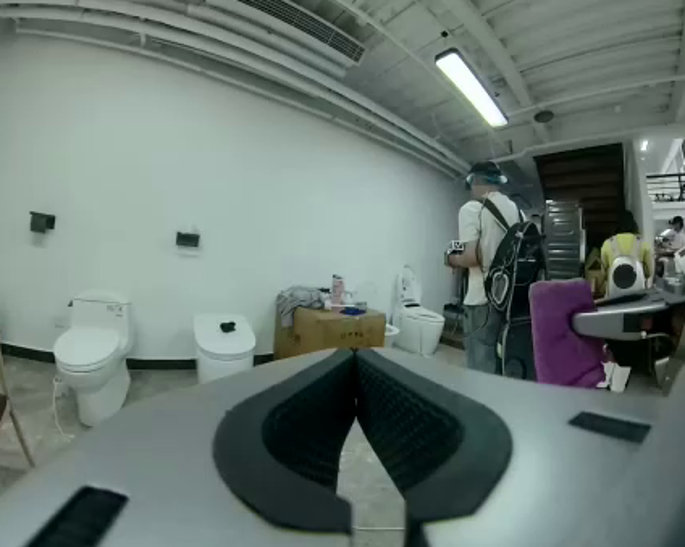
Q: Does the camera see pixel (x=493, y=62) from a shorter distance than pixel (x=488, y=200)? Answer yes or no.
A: No.
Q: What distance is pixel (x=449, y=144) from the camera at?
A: 10.1 ft.
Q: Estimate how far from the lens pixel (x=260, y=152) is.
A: 6.3 ft.
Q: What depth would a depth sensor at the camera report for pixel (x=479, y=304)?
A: 3.8 ft.
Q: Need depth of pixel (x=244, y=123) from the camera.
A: 5.9 ft.
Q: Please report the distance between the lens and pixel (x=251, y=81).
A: 5.6 ft.
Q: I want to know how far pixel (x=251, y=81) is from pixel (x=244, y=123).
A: 1.4 ft.
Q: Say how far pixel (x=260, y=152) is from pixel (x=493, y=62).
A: 7.6 ft.
